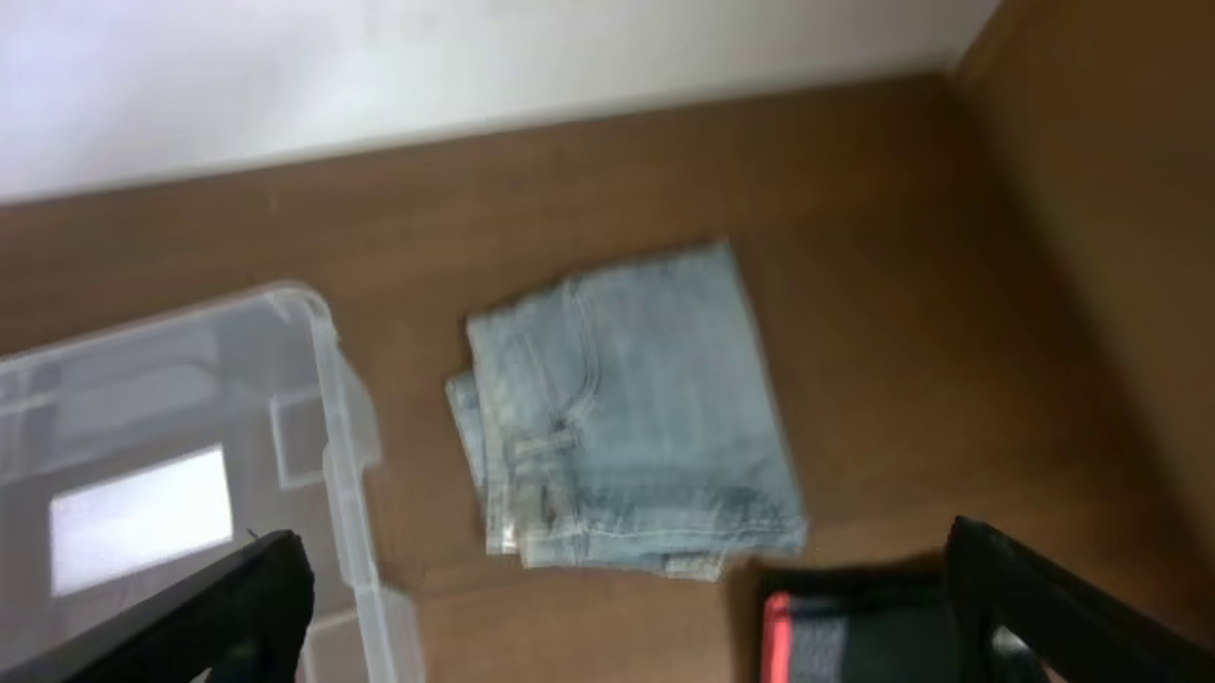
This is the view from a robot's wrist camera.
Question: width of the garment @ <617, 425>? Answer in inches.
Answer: 9.0 inches.

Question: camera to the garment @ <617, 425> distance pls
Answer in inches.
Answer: 17.7 inches.

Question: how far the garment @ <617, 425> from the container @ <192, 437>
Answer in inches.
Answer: 13.0 inches.

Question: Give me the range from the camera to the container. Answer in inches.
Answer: 18.7 inches.

